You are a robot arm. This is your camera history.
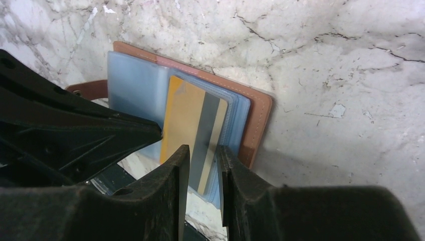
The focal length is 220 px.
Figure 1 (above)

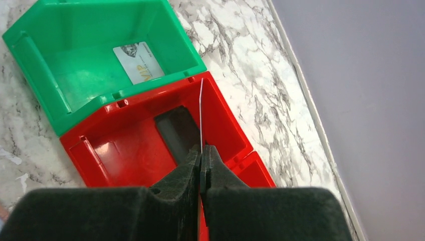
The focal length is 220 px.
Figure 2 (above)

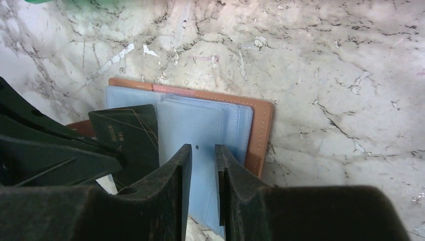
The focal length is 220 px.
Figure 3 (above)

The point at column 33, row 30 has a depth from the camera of 11.2 inches.
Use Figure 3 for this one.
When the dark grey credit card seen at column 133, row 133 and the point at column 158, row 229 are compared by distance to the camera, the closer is the point at column 158, row 229.
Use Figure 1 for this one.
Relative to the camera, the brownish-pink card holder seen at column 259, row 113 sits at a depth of 5.4 inches.
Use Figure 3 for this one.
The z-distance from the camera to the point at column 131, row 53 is 7.6 inches.
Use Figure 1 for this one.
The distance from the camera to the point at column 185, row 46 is 6.3 inches.
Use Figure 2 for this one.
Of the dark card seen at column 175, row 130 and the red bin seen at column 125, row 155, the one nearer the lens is the red bin.
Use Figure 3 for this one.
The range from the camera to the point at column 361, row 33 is 4.2 inches.
